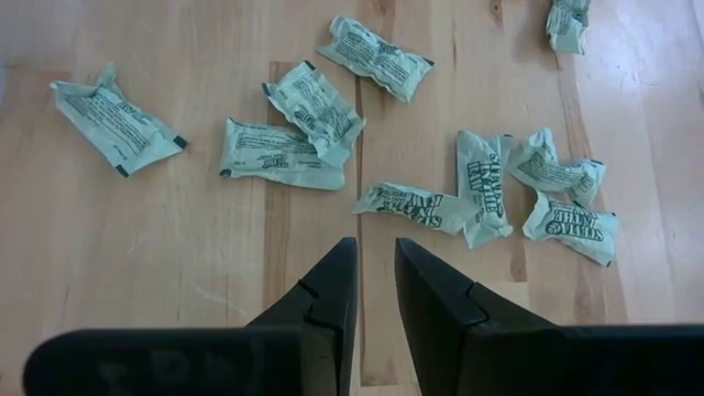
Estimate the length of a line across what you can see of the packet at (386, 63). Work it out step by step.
Physical size ~ 5.2 cm
Opposite edges: (330, 30), (418, 82)
Apparent size = sqrt((418 - 330)**2 + (82 - 30)**2) = 102 px
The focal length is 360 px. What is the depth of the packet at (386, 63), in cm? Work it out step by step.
Depth = focal length * physical size / apparent size = 360 * 5.2 / 102 = 18.4 cm
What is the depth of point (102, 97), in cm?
15.2
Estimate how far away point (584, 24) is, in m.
0.200
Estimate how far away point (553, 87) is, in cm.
20.3
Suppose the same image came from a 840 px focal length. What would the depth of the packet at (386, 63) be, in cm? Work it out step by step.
Depth = focal length * physical size / apparent size = 840 * 5.2 / 102 = 42.8 cm
